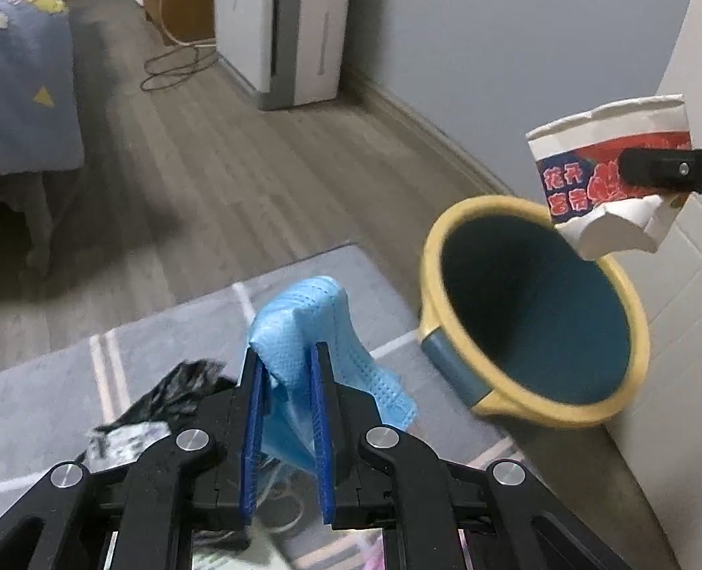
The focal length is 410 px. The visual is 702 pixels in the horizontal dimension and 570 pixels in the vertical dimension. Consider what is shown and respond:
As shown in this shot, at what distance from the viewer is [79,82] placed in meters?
0.993

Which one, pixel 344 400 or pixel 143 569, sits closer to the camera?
pixel 143 569

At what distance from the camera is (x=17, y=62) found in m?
0.356

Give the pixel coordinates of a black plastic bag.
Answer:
[181, 393]

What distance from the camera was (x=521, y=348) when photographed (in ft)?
1.802

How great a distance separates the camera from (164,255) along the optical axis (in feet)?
2.095

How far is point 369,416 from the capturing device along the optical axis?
8.9cm

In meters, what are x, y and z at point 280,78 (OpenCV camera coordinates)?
(-0.163, -0.513, 0.922)

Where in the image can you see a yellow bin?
(531, 311)

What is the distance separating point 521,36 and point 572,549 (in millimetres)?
785

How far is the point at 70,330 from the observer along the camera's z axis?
0.517m

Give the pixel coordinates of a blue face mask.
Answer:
(336, 332)

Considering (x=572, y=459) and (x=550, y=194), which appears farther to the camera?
(x=572, y=459)

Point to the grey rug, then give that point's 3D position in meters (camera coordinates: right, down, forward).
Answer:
(20, 419), at (-0.247, 0.110, 0.228)

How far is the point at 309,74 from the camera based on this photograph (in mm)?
957

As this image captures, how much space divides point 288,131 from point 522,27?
58.2 cm

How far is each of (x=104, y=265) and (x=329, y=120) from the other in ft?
2.147

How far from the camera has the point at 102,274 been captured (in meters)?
0.590

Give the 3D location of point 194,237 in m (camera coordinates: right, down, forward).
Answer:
(-0.270, -0.081, 0.673)

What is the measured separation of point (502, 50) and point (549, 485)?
73.5cm
